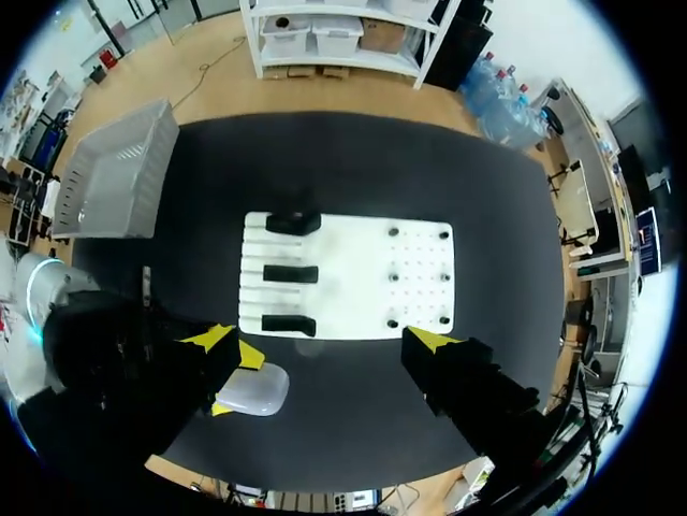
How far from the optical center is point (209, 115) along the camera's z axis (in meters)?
1.167

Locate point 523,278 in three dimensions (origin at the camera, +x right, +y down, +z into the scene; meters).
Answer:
(0.358, 0.052, 0.305)

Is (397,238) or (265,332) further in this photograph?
(397,238)

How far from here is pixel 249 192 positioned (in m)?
0.302

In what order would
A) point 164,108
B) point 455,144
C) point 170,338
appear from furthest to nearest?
point 455,144 → point 164,108 → point 170,338

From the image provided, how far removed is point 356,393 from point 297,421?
96mm

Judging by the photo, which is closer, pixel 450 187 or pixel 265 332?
pixel 265 332

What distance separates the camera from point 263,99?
119.6cm

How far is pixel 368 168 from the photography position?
0.316 meters

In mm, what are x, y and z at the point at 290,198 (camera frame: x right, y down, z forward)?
(-54, -72, 303)

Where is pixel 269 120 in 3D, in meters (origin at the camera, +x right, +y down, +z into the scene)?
(-0.099, -0.215, 0.323)

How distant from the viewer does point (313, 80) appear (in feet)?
4.056

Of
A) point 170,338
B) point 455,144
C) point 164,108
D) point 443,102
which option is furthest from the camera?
point 443,102

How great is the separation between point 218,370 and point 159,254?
301 millimetres

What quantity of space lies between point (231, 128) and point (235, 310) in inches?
11.49

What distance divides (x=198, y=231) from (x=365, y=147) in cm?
28.0

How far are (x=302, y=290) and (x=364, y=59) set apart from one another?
1587 mm

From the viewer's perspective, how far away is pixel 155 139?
0.792 feet

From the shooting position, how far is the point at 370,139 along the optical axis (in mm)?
325

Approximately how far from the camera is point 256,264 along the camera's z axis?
280 mm

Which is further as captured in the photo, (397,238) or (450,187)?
(450,187)

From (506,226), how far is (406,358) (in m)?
0.370

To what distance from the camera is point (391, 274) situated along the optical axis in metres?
0.288
